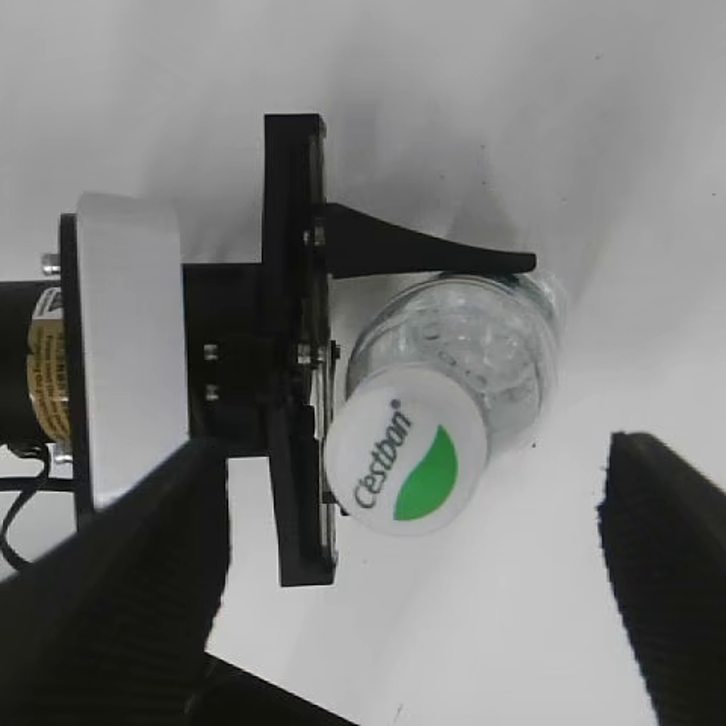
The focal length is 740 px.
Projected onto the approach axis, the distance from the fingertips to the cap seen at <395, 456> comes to 2.1 cm.
